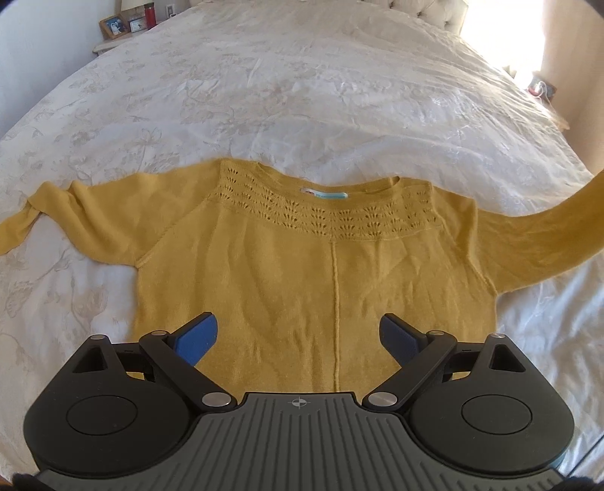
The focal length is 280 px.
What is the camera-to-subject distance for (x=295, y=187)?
0.346 meters

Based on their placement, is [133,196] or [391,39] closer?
[133,196]

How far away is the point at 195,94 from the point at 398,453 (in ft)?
1.954

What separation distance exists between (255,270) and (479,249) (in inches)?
11.17

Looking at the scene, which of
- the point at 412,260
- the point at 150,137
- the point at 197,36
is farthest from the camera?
the point at 197,36

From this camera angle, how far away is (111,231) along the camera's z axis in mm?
284

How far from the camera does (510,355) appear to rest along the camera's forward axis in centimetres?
6.8

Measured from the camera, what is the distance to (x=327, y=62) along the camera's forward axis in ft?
2.029

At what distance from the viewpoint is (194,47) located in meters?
0.643

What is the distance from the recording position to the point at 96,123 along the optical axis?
413mm

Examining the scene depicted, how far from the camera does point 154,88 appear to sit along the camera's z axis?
18.91 inches

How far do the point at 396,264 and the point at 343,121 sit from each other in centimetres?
27.5

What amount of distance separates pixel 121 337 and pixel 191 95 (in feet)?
1.518

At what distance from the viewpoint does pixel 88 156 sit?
1.164 ft

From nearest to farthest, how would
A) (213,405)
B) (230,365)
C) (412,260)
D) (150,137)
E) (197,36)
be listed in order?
1. (213,405)
2. (230,365)
3. (412,260)
4. (150,137)
5. (197,36)

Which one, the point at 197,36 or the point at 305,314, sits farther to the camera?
the point at 197,36

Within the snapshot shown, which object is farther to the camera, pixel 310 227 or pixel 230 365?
pixel 310 227

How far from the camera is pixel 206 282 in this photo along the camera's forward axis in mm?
266

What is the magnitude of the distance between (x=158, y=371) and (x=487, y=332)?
12.45 inches

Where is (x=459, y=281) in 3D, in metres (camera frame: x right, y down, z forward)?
(0.188, 0.035, 0.287)

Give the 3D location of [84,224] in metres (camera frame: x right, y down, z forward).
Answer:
(-0.271, -0.034, 0.279)

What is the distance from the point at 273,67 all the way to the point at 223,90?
17.1 cm

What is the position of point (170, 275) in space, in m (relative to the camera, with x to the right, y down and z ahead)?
(-0.131, 0.025, 0.266)
